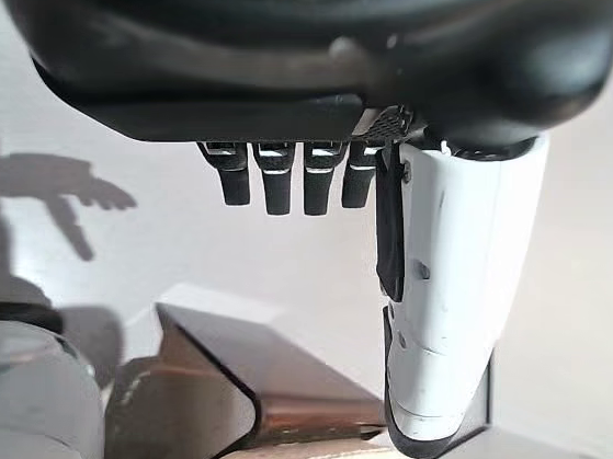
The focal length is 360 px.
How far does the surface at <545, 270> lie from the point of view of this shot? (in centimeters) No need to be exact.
139 centimeters
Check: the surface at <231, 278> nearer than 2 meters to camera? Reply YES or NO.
YES
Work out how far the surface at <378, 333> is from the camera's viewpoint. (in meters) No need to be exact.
1.14 meters
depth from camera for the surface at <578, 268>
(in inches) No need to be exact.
52 inches
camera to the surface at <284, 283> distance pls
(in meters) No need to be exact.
0.87 meters
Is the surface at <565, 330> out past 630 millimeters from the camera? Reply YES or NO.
YES
